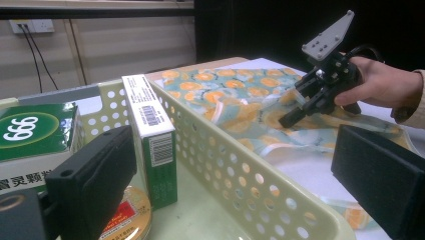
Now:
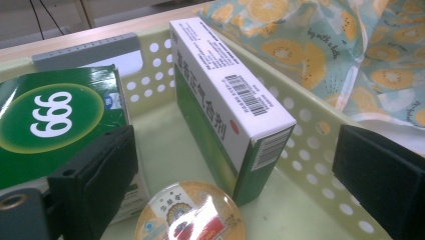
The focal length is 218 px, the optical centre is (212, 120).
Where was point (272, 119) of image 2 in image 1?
[159, 127]
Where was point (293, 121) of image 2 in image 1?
[172, 128]
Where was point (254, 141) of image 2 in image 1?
[142, 138]
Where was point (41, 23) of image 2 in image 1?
[43, 86]
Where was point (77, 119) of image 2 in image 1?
[37, 131]
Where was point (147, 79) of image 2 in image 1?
[106, 117]
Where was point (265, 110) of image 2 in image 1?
[157, 123]
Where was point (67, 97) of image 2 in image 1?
[34, 119]
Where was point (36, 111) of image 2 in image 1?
[10, 127]
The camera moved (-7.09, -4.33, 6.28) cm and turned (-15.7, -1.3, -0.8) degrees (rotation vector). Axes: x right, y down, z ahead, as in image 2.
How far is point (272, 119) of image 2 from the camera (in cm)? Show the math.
Same point in image 1: (159, 127)
Lens distortion: small
Corrected for the turn = (159, 127) rotated by (15.7, 1.3, 0.8) degrees = (163, 66)
Parallax in x = 163 - 272 = -109 px
Pixels from centre = 163 - 212 = -49 px
Depth = (focal length × move right - pixels from centre × move ahead) / parallax = (218 × (-7.09) - (-49) × 6.28) / (-109) = (-1545.62 - (-307.72)) / (-109) = -1237.9 / (-109) = 11.4 cm
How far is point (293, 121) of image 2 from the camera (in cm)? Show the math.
Same point in image 1: (172, 128)
Lens distortion: small
Corrected for the turn = (172, 128) rotated by (15.7, 1.3, 0.8) degrees = (176, 67)
Parallax in x = 176 - 293 = -117 px
Pixels from centre = 176 - 212 = -36 px
Depth = (focal length × move right - pixels from centre × move ahead) / parallax = (218 × (-7.09) - (-36) × 6.28) / (-117) = (-1545.62 - (-226.08)) / (-117) = -1319.54 / (-117) = 11.3 cm
